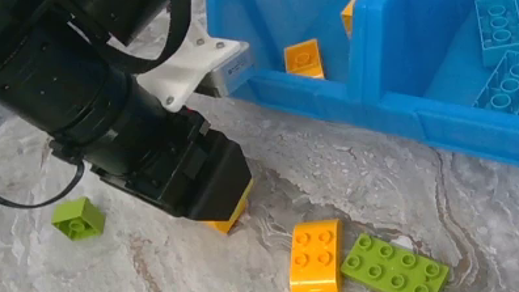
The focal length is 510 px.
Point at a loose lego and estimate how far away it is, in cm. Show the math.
Location: (388, 274)
Opposite edges: (348, 251), (441, 291)
Span in pixels = √((441 − 348)² + (291 − 251)²) = 101 px
Physical span ≈ 6.5 cm
Distance from the camera = focal length × physical span ÷ span in pixels = 510 × 6.5 ÷ 101 = 32.8 cm
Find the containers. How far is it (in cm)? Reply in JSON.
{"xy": [507, 139], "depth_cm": 31.5}
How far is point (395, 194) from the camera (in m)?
0.374
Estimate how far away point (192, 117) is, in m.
0.320
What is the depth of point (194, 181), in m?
0.329
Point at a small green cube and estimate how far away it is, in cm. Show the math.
Location: (76, 219)
Opposite edges: (54, 225), (102, 213)
Span in pixels = √((102 − 54)² + (225 − 213)²) = 49 px
Physical span ≈ 4.1 cm
Distance from the camera = focal length × physical span ÷ span in pixels = 510 × 4.1 ÷ 49 = 42.7 cm
